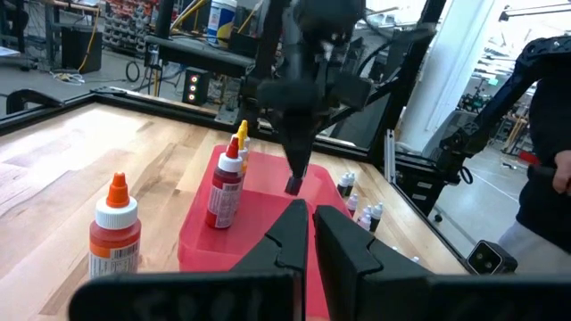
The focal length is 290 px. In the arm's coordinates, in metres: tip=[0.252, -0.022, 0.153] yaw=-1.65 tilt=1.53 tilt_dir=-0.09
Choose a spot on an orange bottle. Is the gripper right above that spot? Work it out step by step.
Orange bottle: at (115, 234)
Where the gripper would land: below the image
Offset right in the image ≈ -0.123 m
Offset up in the image ≈ 0.096 m
Image right, in the arm's axes = (cos(yaw), sin(yaw)) = (cos(-1.65), sin(-1.65)) = (-0.079, -0.997)
Image up, in the arm's axes = (-sin(yaw), cos(yaw)) = (0.997, -0.079)
Move = offset right × image right + offset up × image up = -0.123 × (-0.079, -0.997) + 0.096 × (0.997, -0.079) = (0.105, 0.115) m
Goal = tip + move = (0.252, -0.022) + (0.105, 0.115) = (0.357, 0.093) m
Distance to move = √(0.105² + 0.115²) = 0.156 m
Lined up (within 0.02 m)? 0.156 ≥ 0.02, so no
